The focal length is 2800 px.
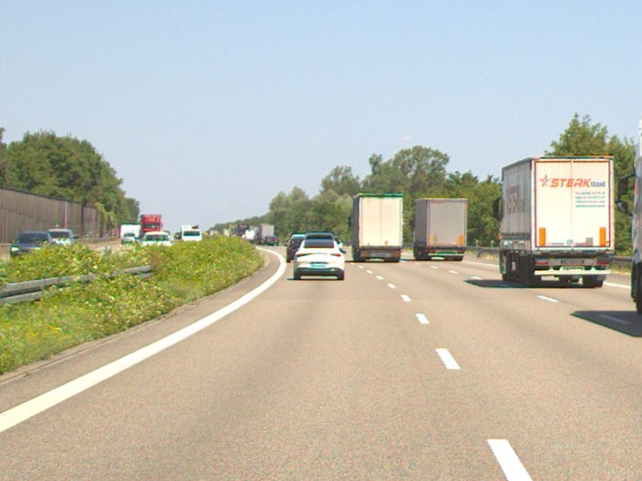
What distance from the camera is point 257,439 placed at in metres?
20.5

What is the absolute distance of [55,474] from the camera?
17591 millimetres

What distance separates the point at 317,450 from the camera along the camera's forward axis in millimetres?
19665

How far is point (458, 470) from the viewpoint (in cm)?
1802

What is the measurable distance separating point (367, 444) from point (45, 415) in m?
4.16

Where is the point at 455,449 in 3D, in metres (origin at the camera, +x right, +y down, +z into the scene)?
(0.95, 1.47, 19.78)

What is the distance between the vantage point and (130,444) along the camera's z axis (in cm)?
2041

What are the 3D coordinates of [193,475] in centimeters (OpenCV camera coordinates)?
(-81, 148, 1784)

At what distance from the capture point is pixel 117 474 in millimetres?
17741

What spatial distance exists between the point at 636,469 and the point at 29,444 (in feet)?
15.1

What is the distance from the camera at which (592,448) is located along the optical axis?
19798 mm

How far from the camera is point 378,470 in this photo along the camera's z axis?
59.0ft

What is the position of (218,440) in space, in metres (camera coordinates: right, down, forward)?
(-0.75, 1.45, 20.42)

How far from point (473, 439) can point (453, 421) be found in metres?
2.12

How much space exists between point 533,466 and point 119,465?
274 centimetres

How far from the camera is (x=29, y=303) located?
3882 centimetres
